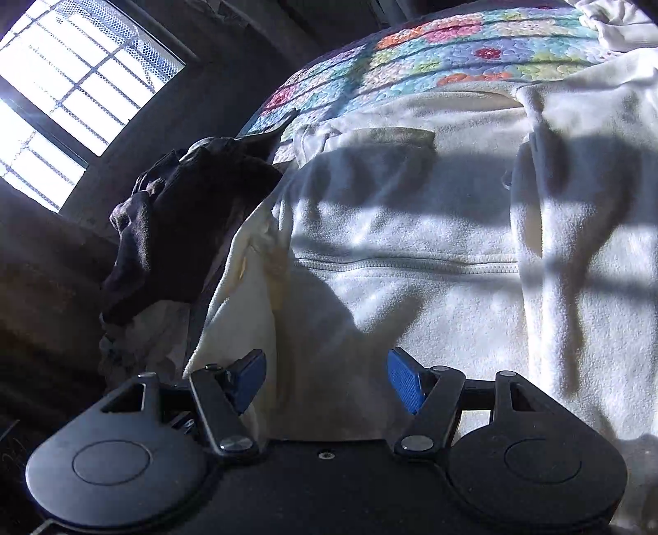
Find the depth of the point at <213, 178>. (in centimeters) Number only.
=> 46.3
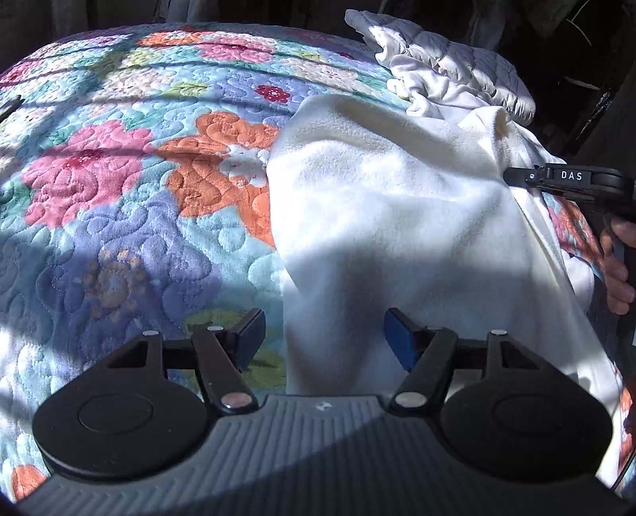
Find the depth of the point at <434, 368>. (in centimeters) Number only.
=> 7.1
